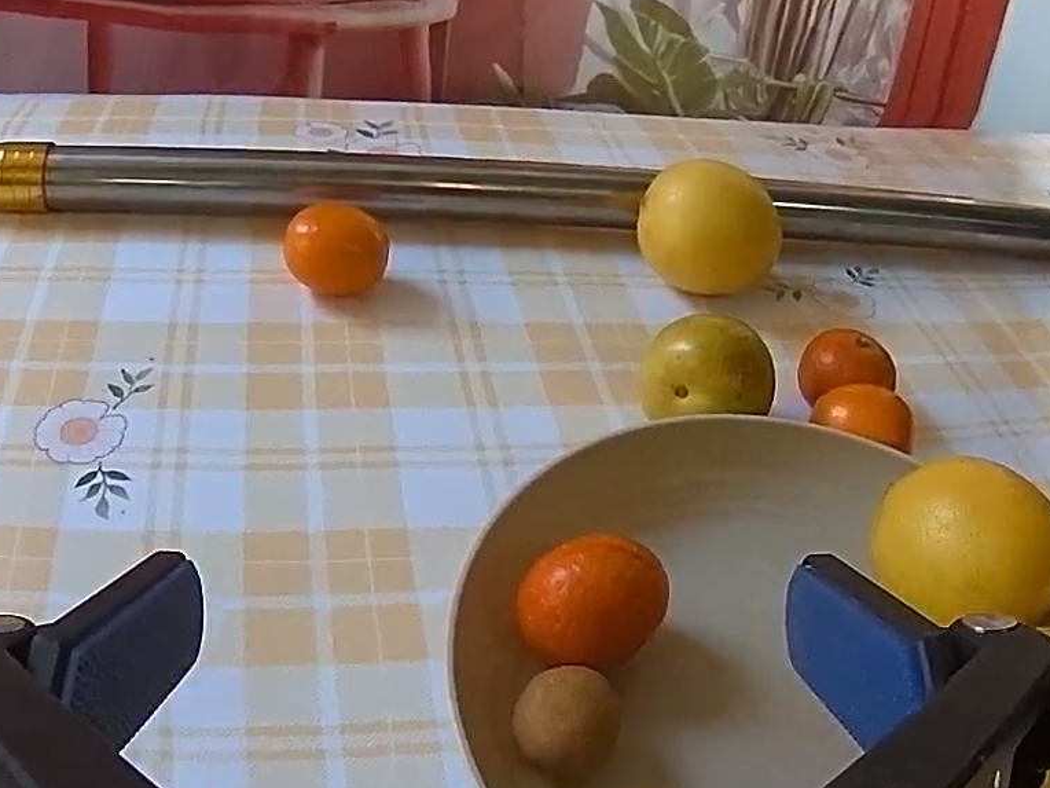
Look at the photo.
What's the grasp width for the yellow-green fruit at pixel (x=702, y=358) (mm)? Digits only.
44
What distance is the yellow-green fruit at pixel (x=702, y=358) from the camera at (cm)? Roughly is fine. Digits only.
33
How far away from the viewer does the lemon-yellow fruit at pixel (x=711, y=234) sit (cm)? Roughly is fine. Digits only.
40
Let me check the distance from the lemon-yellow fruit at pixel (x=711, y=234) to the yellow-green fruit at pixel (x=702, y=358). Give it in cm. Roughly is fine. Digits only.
9
